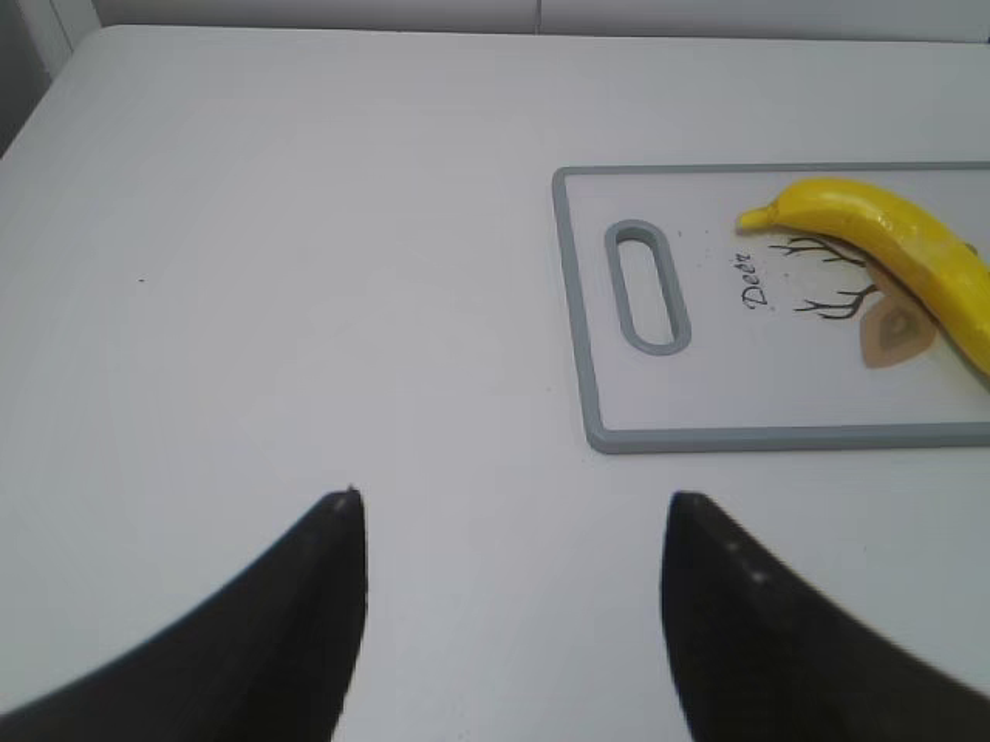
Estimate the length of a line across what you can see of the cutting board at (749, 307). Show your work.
Physical size ≈ 20.5 cm
Edges: (570, 310), (919, 305)
Size in pixels = √((919 - 570)² + (310 - 305)²) = 349 px
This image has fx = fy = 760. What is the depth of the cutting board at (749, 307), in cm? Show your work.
Depth = focal length · physical size / size in pixels = 760 · 20.5 / 349 = 44.6 cm
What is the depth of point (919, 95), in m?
0.599
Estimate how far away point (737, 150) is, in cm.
55.0
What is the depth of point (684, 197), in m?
0.508
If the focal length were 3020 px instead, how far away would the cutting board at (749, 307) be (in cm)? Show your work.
Depth = focal length · physical size / size in pixels = 3020 · 20.5 / 349 = 177.4 cm
